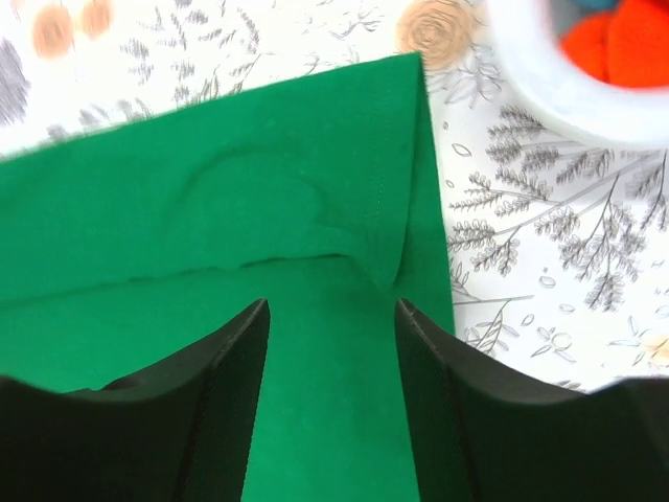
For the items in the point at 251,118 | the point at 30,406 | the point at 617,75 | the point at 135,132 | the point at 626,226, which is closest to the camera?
the point at 30,406

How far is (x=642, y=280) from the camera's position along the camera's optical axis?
0.184 metres

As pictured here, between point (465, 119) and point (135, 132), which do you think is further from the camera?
point (135, 132)

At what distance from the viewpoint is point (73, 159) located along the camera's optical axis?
27.2 cm

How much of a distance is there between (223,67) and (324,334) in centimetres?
16.8

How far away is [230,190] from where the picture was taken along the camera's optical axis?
231mm

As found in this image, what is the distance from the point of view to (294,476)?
23.8 centimetres

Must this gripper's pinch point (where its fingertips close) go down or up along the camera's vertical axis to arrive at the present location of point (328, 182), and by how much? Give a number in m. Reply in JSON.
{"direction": "up", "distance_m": 0.057}

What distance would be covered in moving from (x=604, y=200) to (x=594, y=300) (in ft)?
0.153

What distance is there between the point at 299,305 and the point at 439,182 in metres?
0.101

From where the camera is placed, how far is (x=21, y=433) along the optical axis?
0.125ft

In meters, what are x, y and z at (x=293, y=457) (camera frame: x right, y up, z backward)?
(-0.024, -0.118, -0.238)

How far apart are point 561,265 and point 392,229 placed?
8.2cm

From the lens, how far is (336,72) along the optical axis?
0.681ft

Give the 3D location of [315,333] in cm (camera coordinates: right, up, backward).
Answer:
(-1.1, -4.3, -23.1)

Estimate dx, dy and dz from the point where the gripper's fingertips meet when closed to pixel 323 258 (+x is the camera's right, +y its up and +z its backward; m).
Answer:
(-0.005, 0.017, -0.077)

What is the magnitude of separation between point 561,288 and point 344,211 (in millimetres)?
112

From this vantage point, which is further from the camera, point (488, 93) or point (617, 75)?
point (488, 93)

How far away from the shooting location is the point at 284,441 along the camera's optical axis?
0.239m

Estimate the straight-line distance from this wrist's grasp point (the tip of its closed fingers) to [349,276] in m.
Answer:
0.074

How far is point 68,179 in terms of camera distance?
0.275 metres

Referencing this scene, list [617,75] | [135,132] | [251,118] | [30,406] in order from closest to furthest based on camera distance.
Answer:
[30,406] → [617,75] → [251,118] → [135,132]

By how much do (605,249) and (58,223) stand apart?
1.085 feet

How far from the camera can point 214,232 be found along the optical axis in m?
0.239

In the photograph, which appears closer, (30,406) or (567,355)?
(30,406)

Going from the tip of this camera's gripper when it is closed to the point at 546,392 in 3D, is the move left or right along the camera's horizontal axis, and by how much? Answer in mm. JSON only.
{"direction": "right", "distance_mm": 36}

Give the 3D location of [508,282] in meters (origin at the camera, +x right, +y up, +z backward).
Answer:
(0.085, -0.013, -0.201)
